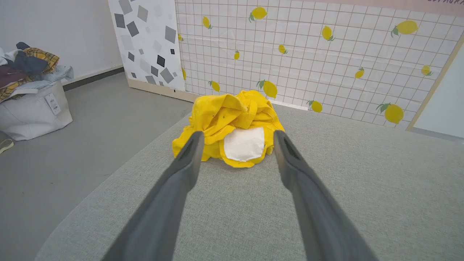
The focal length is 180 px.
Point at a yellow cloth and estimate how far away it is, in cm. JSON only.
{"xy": [224, 112], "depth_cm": 26.0}
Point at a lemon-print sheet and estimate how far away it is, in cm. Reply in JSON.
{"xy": [345, 59], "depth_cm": 75.6}
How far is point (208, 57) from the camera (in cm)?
100.2
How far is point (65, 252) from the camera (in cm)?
18.6
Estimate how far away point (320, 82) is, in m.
0.84
